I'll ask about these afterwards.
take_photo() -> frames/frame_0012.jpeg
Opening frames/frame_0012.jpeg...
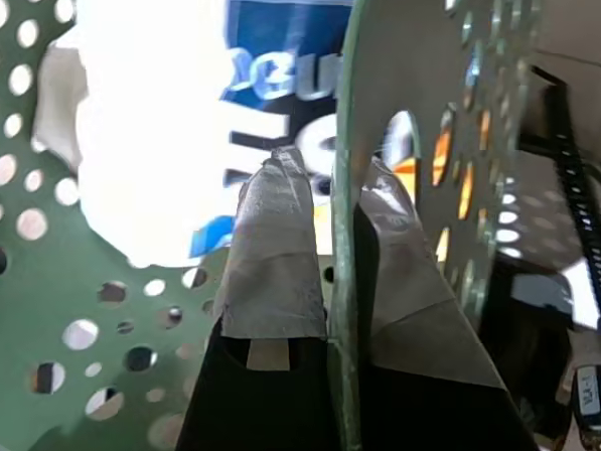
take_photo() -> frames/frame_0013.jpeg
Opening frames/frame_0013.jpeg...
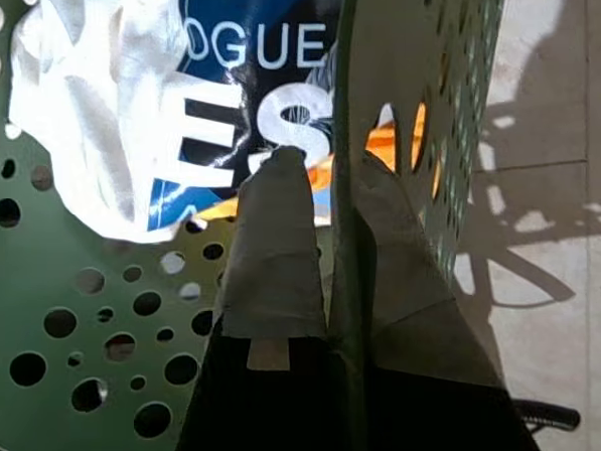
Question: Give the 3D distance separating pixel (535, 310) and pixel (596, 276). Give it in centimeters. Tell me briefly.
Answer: About 8.0 centimeters, straight-line.

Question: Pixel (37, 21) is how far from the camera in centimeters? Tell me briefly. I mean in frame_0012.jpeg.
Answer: It's roughly 24.2 centimeters from the lens.

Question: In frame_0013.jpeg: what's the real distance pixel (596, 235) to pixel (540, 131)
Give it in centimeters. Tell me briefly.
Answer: Somewhere around 14.1 centimeters.

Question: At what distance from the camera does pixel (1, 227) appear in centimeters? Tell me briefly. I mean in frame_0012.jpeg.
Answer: About 24.2 centimeters.

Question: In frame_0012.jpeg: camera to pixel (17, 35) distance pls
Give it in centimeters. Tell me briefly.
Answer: I'd say 23.5 centimeters.

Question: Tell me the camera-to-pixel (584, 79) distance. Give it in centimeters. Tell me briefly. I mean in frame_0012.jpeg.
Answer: Depth: 71.8 centimeters.

